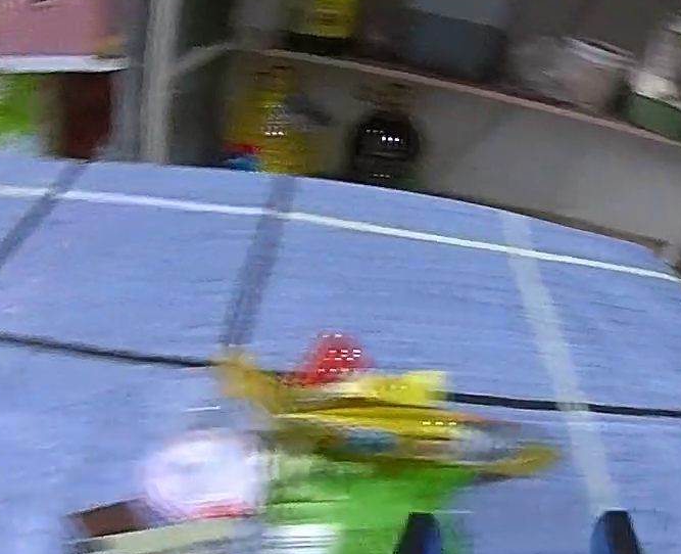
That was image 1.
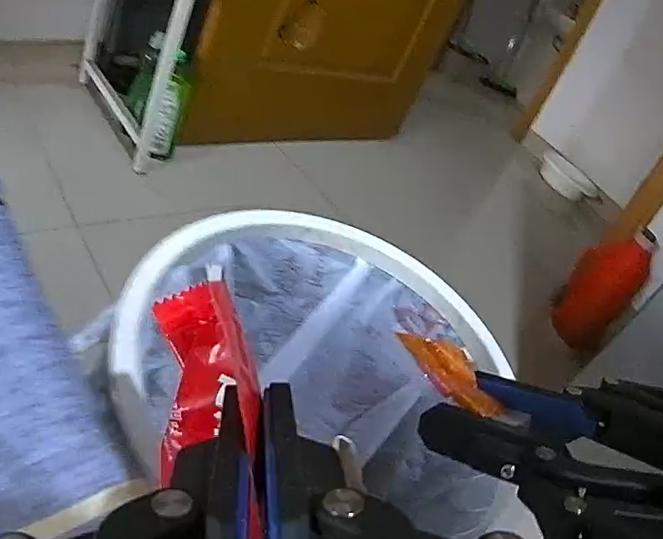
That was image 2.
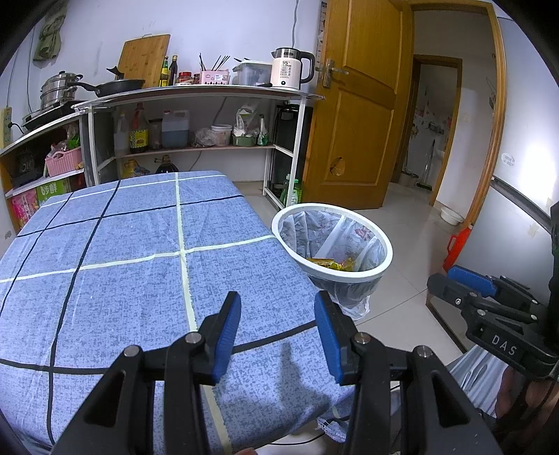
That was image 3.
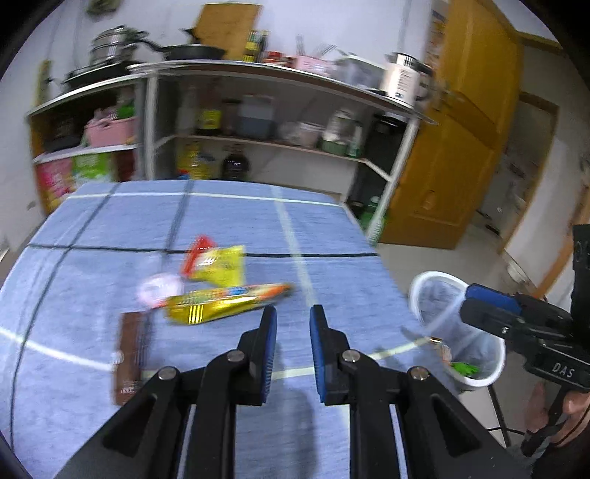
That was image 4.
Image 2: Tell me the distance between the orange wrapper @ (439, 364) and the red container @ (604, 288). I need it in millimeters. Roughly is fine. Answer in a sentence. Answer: It's about 1046 mm.
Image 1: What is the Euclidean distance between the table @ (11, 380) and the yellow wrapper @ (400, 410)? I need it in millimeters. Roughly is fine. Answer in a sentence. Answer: I get 180 mm.
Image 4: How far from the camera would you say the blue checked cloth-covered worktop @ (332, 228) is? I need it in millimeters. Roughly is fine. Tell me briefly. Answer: Around 374 mm.
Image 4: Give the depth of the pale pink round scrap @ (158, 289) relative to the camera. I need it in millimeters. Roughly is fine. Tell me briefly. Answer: 205 mm, roughly.
